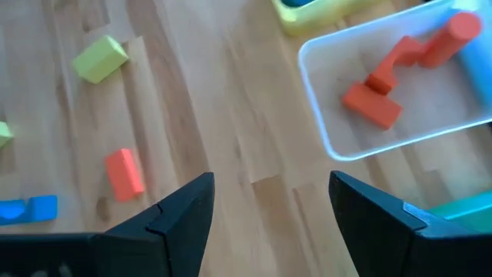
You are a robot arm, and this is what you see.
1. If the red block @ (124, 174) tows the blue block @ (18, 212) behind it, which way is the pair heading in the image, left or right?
right
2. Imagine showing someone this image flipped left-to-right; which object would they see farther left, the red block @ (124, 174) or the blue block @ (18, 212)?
the red block
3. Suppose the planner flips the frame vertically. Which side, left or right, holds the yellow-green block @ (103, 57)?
left
